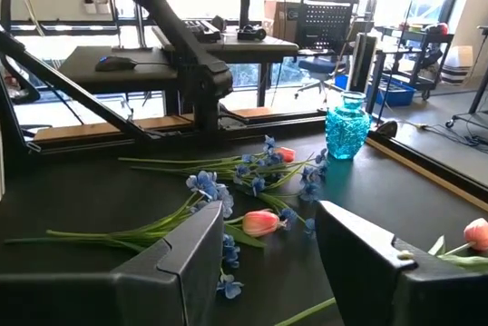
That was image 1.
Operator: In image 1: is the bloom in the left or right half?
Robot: right
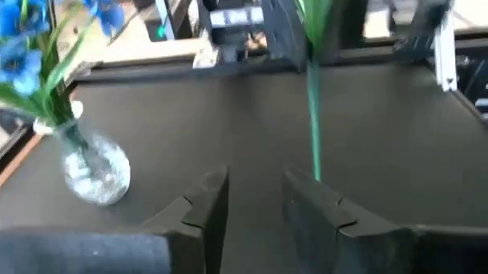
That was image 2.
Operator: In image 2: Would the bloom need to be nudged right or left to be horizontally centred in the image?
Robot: right
